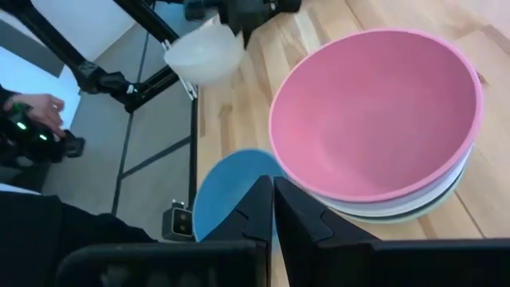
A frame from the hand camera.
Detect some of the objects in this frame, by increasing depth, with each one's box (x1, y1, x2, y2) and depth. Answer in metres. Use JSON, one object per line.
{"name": "pink bowl", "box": [269, 29, 482, 202], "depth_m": 0.251}
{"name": "blue bowl", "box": [193, 149, 284, 242], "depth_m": 0.389}

